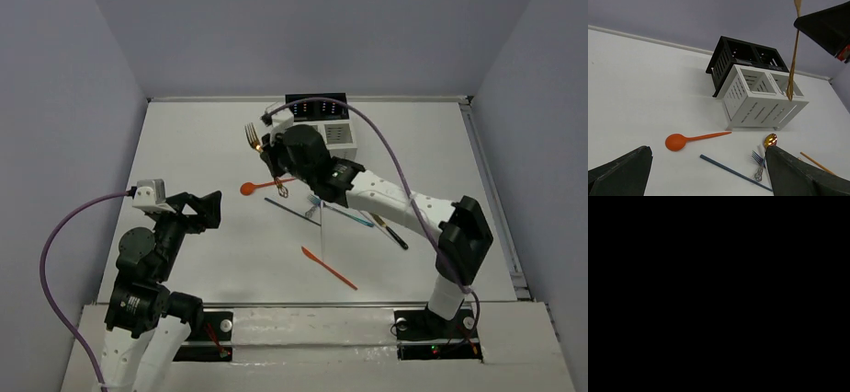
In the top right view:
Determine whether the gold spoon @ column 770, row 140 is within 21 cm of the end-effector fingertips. no
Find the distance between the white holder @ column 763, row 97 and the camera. about 46.5 cm
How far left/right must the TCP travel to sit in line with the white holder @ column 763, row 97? right by 11.1 cm
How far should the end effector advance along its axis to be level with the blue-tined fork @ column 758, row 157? about 19.0 cm
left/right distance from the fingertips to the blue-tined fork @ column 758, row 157 right by 11.1 cm
